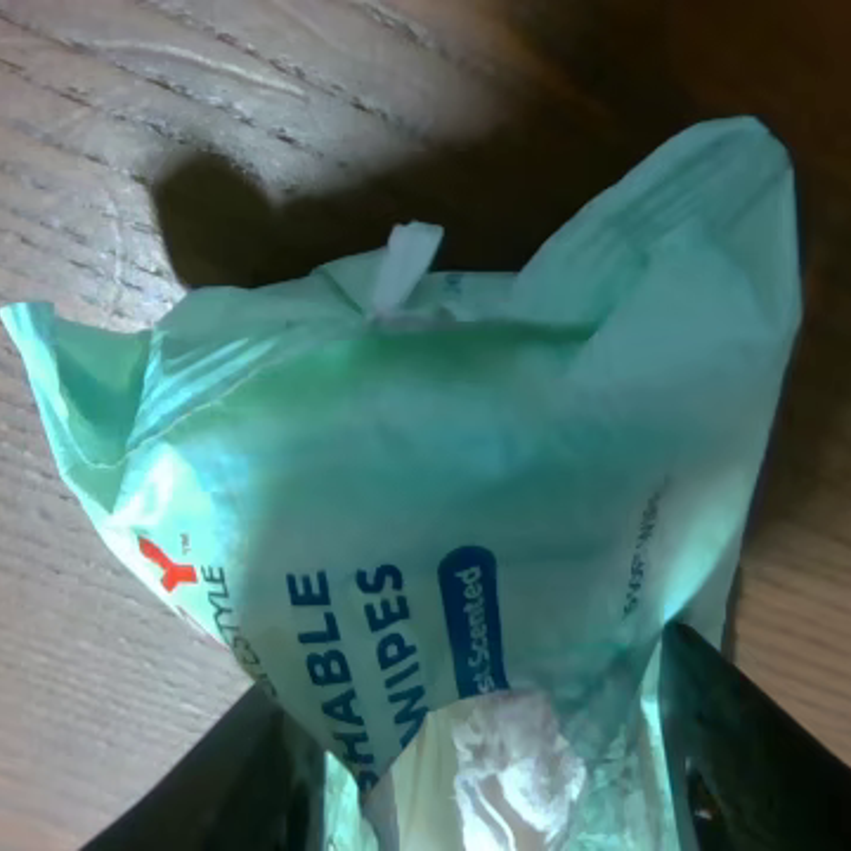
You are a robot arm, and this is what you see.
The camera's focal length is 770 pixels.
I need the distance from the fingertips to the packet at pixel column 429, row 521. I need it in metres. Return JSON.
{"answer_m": 0.037}

